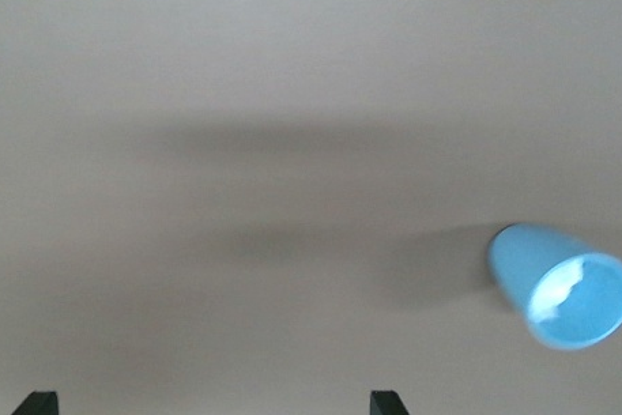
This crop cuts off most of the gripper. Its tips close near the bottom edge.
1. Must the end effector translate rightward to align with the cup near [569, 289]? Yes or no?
Yes.
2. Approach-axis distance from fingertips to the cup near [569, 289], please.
0.292 m along the approach axis.
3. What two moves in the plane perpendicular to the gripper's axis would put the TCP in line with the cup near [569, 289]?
Shift 0.290 m right and 0.039 m down.
